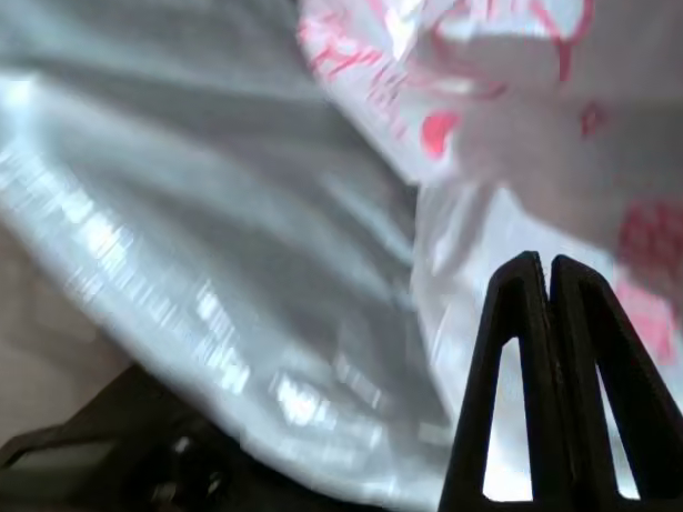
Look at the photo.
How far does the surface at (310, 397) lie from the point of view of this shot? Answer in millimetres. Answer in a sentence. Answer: In camera coordinates, the surface at (310, 397) has a depth of 225 millimetres.
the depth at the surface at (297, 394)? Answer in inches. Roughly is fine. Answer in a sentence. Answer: The z-distance from the camera to the surface at (297, 394) is 9 inches.
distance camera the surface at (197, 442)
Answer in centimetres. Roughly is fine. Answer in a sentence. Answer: From the lens, the surface at (197, 442) is about 44 centimetres away.
